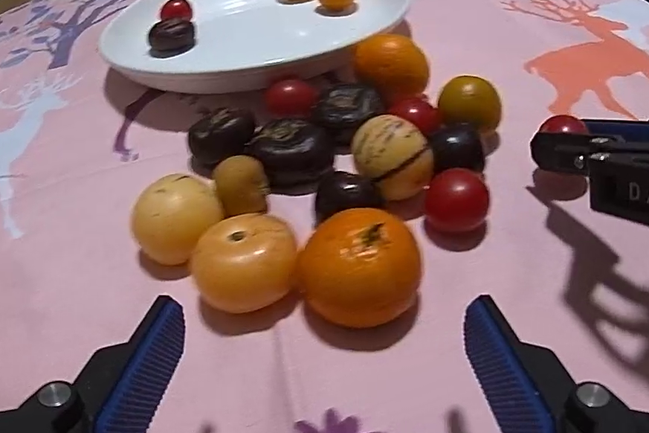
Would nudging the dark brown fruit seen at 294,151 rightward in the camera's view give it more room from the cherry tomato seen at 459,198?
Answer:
no
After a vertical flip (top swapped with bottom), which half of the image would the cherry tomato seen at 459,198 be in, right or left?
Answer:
right
